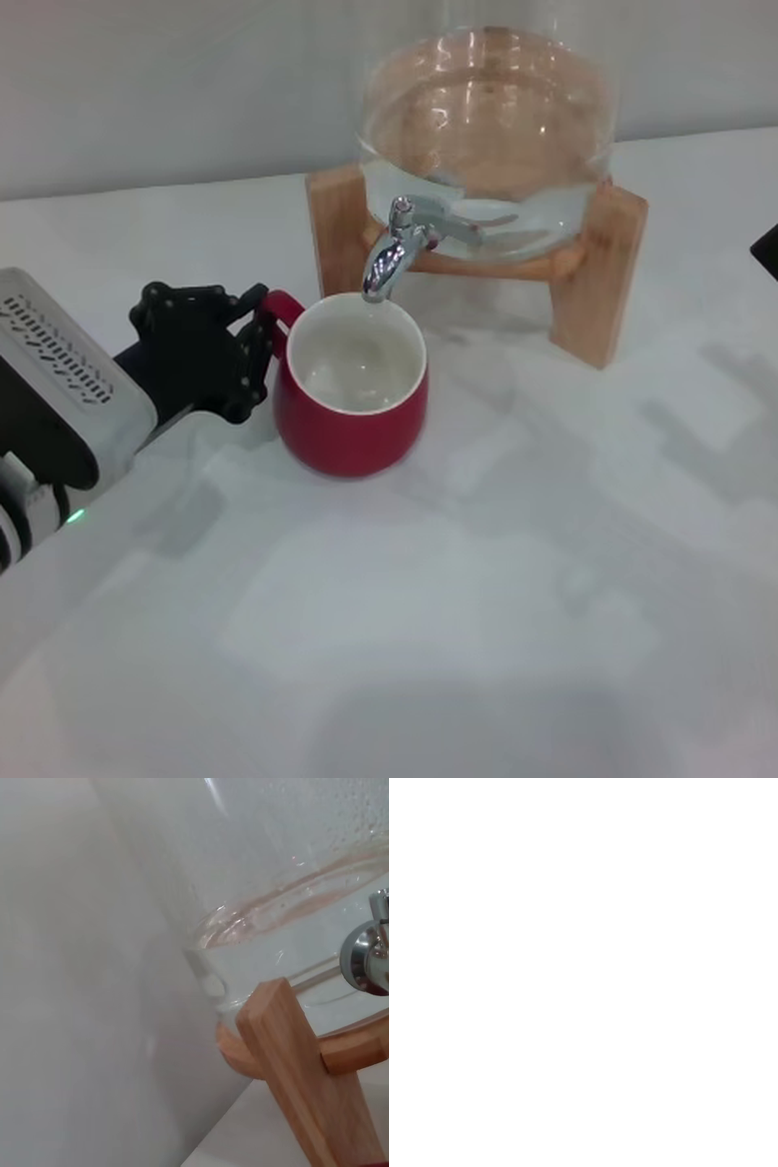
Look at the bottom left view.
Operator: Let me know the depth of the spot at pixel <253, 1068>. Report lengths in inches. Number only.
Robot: 9.6
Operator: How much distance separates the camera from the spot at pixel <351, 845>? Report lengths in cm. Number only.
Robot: 21.6
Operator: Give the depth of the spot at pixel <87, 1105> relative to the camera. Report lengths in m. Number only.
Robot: 0.341
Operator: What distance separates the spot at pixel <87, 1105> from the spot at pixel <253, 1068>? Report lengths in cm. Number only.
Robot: 14.7
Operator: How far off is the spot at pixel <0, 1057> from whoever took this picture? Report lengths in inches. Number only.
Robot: 12.0
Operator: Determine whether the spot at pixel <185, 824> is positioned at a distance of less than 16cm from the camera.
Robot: no
